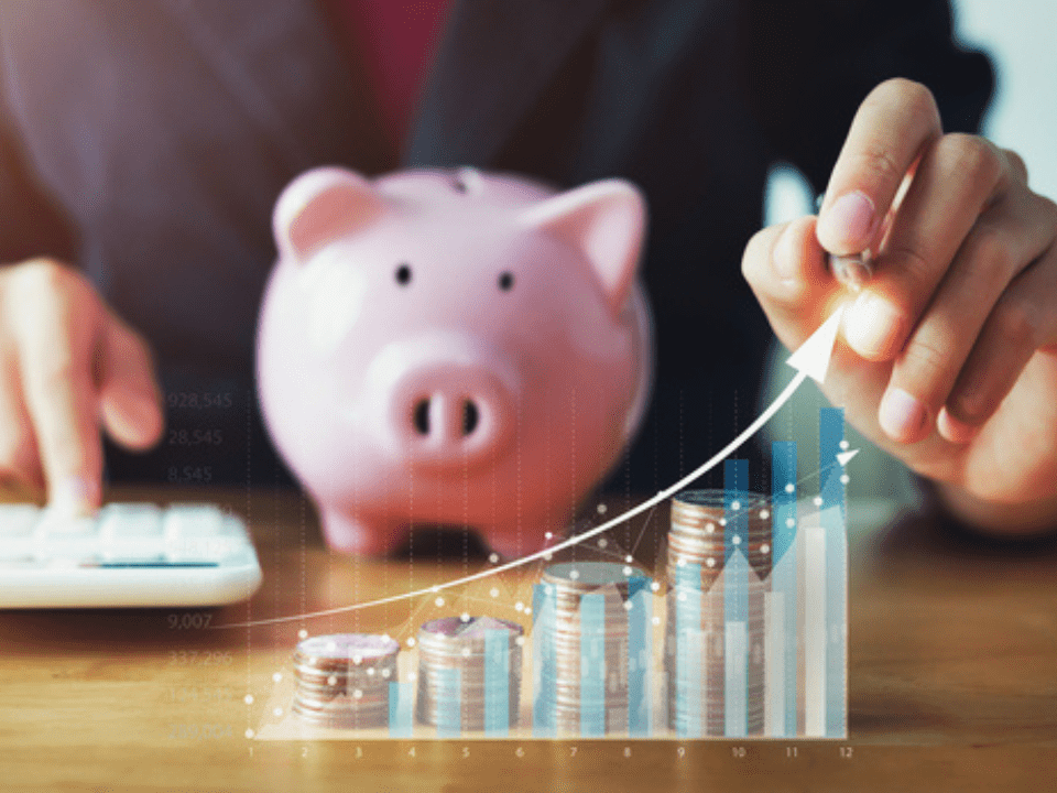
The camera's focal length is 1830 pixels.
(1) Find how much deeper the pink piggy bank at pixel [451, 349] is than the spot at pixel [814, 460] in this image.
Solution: 10.4 cm
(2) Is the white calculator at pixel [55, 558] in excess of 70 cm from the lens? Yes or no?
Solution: No
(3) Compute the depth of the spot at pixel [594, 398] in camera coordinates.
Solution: 57.5 cm
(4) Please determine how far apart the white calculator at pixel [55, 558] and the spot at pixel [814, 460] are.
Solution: 22.0 cm
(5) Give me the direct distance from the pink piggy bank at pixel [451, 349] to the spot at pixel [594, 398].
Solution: 5.2 cm
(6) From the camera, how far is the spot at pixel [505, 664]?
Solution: 44.5 cm
